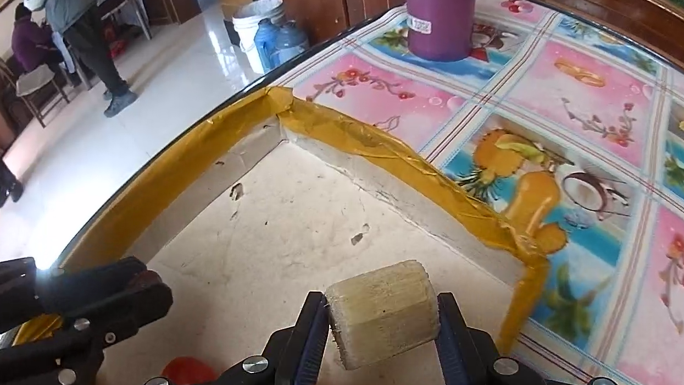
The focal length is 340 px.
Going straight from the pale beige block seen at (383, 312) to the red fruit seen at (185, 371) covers 3.8 inches.
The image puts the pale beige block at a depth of 4.0 inches.
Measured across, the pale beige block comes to 1.4 inches.
